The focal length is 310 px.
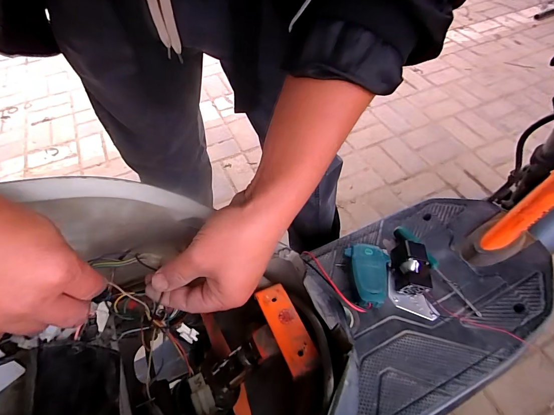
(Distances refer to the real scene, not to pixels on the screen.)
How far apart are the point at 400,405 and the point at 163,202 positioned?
0.398 metres

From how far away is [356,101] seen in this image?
0.765 feet

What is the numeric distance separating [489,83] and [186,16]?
4.619 feet

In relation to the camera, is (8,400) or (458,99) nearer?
(8,400)

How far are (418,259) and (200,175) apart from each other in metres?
0.435

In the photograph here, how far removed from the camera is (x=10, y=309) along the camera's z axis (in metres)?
0.178

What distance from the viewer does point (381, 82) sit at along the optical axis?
221 millimetres

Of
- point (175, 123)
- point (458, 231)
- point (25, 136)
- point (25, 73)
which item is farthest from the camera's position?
point (25, 73)

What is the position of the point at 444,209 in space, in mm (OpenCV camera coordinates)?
(321, 3, 589)

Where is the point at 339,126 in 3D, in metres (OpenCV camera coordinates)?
(0.047, -0.061, 0.230)

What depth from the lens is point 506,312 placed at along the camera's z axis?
493mm

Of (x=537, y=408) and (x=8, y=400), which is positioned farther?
(x=537, y=408)

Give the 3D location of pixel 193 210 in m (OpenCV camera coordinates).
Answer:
(-0.078, 0.003, 0.284)

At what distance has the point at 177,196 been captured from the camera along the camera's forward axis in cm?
26.1

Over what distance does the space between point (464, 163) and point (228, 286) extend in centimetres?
108.1

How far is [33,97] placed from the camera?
4.856ft

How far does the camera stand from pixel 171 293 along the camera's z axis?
0.259 metres

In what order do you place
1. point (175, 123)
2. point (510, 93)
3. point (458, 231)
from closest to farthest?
point (175, 123)
point (458, 231)
point (510, 93)

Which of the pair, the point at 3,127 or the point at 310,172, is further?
the point at 3,127

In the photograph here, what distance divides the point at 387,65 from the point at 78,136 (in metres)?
1.414

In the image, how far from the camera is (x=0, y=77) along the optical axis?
1555mm

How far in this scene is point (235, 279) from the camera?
232 millimetres

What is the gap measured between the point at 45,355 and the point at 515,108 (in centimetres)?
152.3
